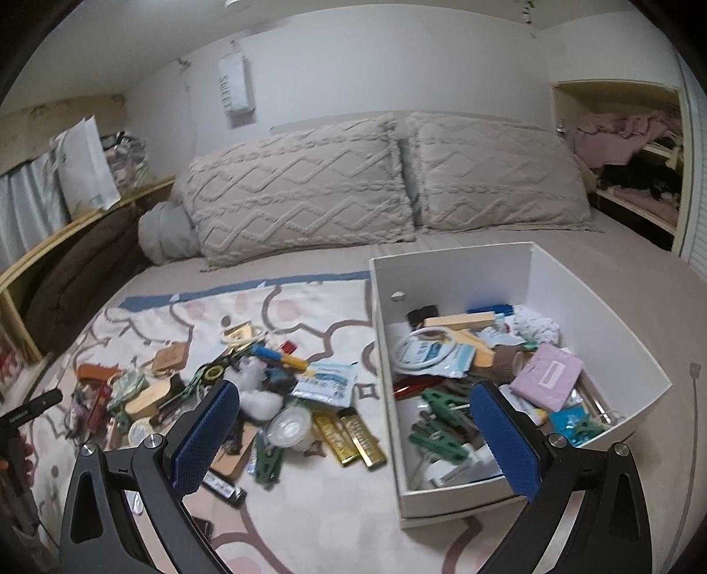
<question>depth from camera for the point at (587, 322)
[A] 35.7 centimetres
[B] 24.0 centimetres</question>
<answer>B</answer>
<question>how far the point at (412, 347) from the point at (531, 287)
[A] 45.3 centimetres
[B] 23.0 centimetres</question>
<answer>B</answer>
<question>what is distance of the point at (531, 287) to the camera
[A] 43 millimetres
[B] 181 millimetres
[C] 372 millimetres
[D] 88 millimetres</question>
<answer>C</answer>
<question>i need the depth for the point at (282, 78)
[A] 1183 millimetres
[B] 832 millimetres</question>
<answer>B</answer>
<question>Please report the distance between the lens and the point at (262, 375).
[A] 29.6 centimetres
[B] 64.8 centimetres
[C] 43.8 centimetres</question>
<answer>A</answer>
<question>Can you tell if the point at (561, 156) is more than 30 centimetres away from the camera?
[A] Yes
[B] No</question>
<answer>A</answer>
